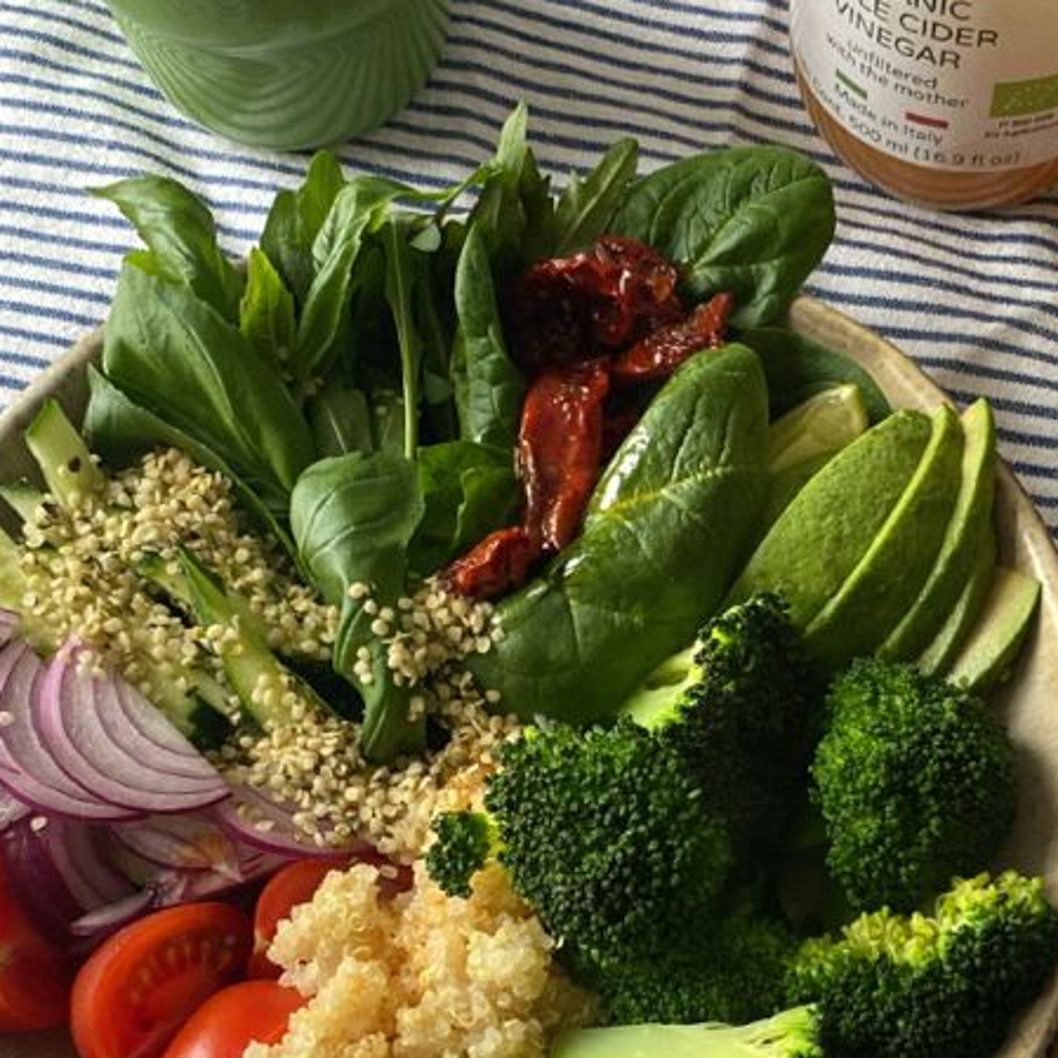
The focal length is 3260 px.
the broccoli floret @ <594, 842> measured width ... 5 cm
Euclidean distance the broccoli floret @ <594, 842> to the cherry tomato @ <154, 988> ... 8 cm
